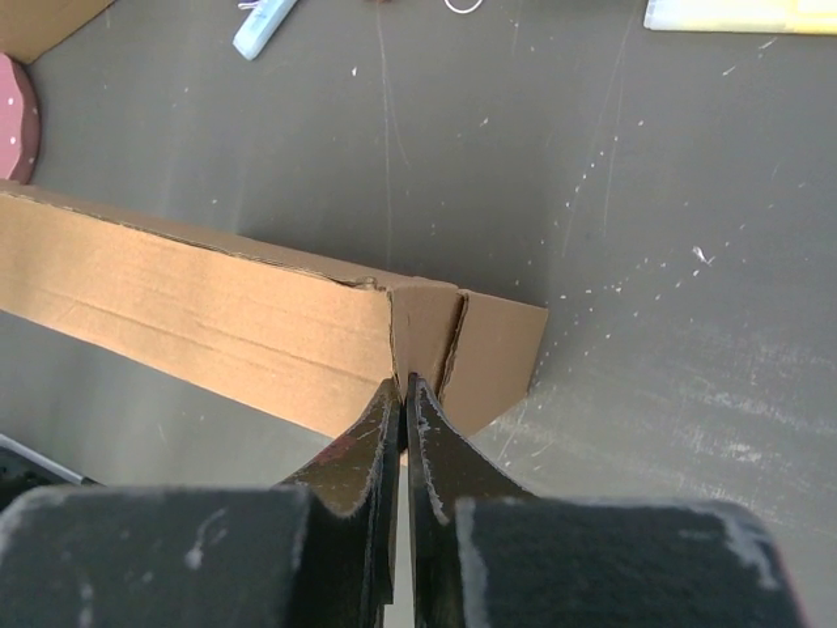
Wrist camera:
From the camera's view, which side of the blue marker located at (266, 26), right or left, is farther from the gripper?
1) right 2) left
2
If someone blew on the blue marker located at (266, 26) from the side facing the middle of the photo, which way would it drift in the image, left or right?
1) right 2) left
2
